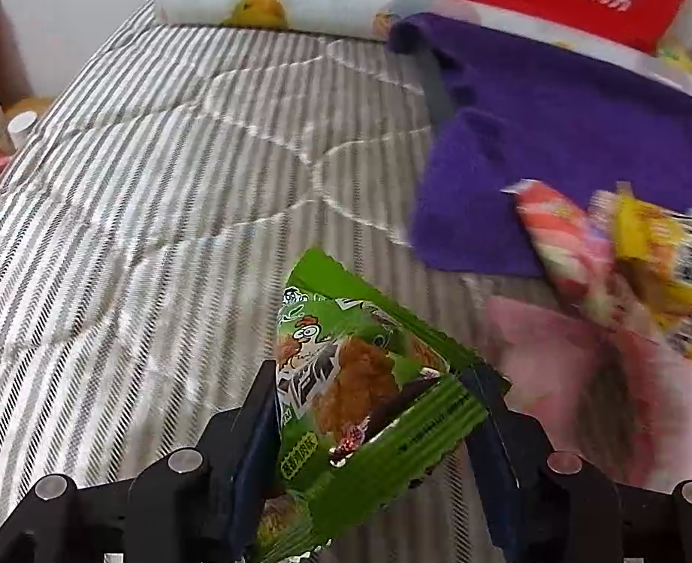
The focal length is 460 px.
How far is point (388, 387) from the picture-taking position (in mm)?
92

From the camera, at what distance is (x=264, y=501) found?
0.085 m

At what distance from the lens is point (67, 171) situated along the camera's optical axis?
20.5cm

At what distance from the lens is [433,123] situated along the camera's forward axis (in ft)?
0.851

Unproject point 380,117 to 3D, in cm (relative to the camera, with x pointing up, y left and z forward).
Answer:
(9.8, -2.0, 26.5)

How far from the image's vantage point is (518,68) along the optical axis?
0.316 metres

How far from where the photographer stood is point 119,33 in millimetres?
297

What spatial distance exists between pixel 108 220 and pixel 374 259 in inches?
4.80

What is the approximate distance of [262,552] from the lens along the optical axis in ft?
0.268

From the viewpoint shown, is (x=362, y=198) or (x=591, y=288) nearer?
(x=591, y=288)

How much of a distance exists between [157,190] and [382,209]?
0.356ft

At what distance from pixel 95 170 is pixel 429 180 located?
166 mm

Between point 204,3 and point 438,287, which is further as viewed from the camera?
point 204,3

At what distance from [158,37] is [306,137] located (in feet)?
0.547

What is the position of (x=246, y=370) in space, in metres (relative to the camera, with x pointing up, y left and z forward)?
(-0.031, 0.035, 0.159)

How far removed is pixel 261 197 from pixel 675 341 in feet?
0.646

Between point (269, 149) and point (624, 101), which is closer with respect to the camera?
point (269, 149)

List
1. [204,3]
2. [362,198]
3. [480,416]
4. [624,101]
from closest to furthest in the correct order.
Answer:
1. [480,416]
2. [362,198]
3. [204,3]
4. [624,101]

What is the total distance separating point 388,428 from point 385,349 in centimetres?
2.0

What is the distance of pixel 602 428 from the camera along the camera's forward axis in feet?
0.527

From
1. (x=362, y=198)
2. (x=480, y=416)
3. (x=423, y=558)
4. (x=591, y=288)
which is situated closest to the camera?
(x=480, y=416)

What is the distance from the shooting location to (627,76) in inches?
12.79

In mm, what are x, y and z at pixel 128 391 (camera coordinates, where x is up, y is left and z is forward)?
(-39, 76, 147)
